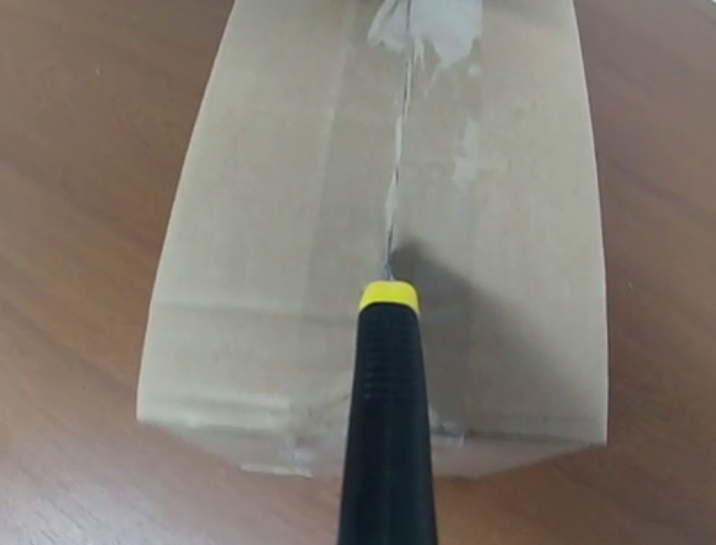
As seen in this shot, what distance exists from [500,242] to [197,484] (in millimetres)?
213

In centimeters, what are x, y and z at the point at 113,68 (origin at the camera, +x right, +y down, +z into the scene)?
(-17.8, -14.8, 39.7)

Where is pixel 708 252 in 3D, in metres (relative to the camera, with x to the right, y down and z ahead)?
(0.235, -0.015, 0.361)

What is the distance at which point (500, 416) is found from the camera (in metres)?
0.152

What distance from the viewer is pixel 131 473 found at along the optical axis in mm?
297

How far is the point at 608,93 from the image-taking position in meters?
0.406

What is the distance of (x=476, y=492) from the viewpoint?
0.302 metres

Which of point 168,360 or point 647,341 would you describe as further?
point 647,341

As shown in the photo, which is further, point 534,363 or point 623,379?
point 623,379

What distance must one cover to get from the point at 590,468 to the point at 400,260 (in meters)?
0.213

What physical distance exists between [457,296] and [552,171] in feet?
0.171

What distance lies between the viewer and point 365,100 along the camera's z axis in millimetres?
187

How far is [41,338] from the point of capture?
12.69 inches

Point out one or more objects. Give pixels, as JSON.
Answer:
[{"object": "black-handled cutter", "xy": [386, 450]}]

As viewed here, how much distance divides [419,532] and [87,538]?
0.280 m

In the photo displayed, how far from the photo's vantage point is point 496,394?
0.507 feet

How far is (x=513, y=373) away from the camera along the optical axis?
0.515 feet

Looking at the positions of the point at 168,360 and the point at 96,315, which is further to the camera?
the point at 96,315
